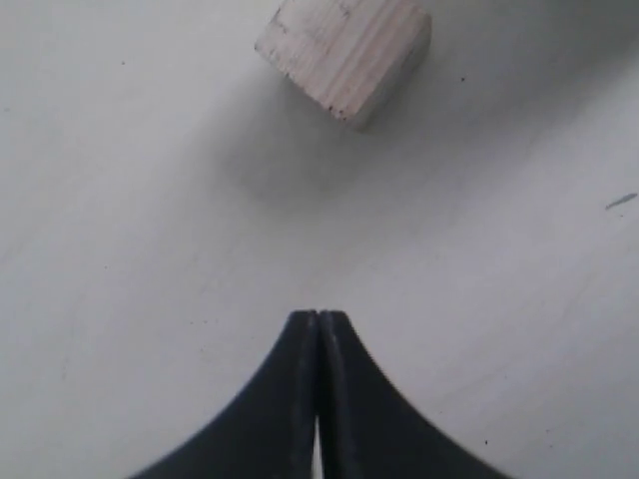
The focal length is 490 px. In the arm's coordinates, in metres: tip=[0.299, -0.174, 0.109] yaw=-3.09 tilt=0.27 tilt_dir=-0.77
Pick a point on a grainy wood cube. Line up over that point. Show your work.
Grainy wood cube: pixel (344, 50)
Where the gripper would land: (369, 241)
Gap right in the picture ≈ -0.008 m
Gap up in the picture ≈ 0.084 m
Picture right, in the arm's axes = (cos(yaw), sin(yaw)) = (cos(-3.09), sin(-3.09)) = (-0.999, -0.052)
Picture up, in the arm's axes = (-sin(yaw), cos(yaw)) = (0.052, -0.999)
Move = gap right × picture right + gap up × picture up = -0.008 × (-0.999, -0.052) + 0.084 × (0.052, -0.999) = (0.012, -0.084) m
Goal = tip + move = (0.299, -0.174) + (0.012, -0.084) = (0.311, -0.258) m
Distance to move = √(0.012² + (-0.084)²) = 0.085 m
Already lined up (within 0.02 m)? 0.085 ≥ 0.02, so no
